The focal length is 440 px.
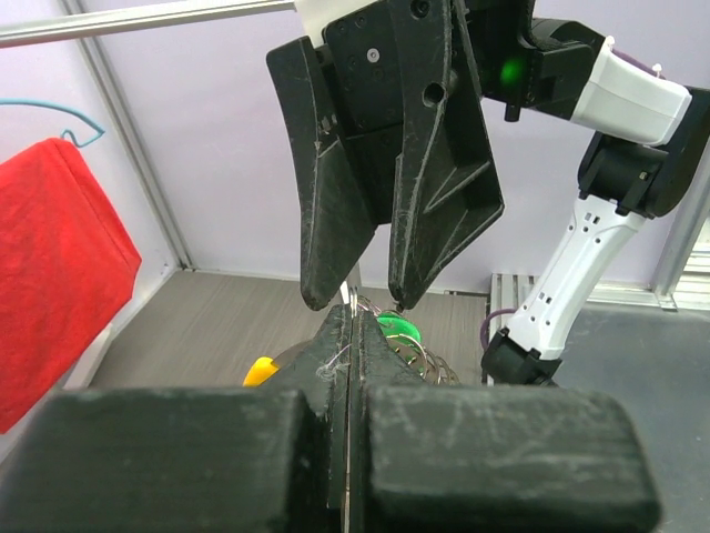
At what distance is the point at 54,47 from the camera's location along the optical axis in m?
0.708

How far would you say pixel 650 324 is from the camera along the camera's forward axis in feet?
2.361

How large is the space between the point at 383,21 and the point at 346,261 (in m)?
0.103

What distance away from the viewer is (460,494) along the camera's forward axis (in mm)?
31

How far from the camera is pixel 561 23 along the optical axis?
26.8cm

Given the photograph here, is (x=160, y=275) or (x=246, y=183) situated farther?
(x=160, y=275)

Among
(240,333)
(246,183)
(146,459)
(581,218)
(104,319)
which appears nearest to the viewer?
(146,459)

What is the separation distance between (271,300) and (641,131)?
68.5cm

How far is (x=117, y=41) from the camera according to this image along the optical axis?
0.762 meters

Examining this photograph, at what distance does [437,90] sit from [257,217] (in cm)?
79.3

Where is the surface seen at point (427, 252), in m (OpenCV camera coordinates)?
(0.028, -0.006, 0.167)

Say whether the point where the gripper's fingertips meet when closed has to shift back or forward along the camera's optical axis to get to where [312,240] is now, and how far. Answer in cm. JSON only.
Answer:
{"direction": "forward", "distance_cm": 2.9}

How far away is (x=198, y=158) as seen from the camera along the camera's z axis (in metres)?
0.868

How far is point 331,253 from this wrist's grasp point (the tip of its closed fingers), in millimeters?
45

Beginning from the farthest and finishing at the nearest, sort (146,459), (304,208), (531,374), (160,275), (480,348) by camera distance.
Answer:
(160,275)
(480,348)
(531,374)
(304,208)
(146,459)

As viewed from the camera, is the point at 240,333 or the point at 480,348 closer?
the point at 480,348

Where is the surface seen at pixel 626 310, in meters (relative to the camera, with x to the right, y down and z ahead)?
(0.473, 0.074, 0.751)

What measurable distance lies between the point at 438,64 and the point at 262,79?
2.152 feet

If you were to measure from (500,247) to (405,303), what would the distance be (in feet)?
2.333

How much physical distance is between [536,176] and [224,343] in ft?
2.046

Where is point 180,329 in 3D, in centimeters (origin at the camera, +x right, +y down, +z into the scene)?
(-34.4, 12.0, 85.2)

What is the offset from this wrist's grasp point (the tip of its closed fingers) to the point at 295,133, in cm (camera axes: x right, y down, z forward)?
(-2.5, -7.7, 4.5)

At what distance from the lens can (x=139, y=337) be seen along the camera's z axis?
2.782ft

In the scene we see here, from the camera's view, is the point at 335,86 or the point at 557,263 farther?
the point at 557,263

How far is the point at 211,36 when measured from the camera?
28.13 inches

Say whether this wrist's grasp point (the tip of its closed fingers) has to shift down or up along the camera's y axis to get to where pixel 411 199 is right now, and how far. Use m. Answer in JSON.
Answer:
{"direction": "up", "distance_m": 0.042}

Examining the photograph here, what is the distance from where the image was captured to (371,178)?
0.219 m
